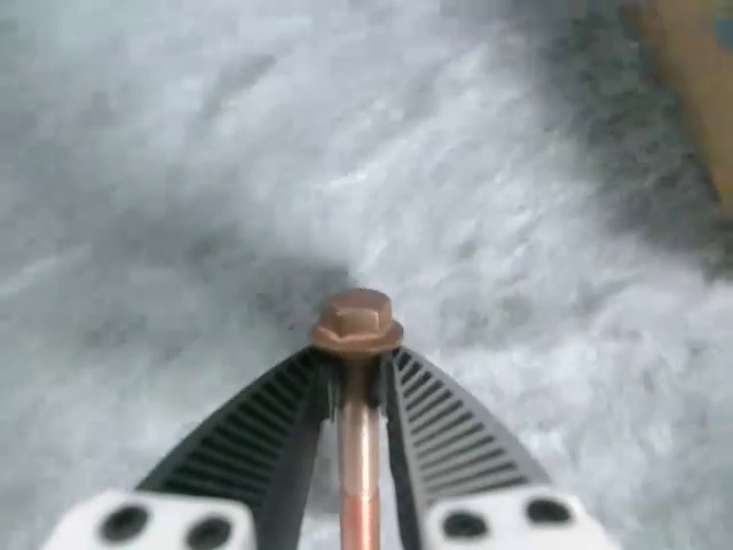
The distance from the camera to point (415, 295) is 12.9 cm.
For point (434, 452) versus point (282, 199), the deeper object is point (282, 199).
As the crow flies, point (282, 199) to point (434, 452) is 6.9 cm.
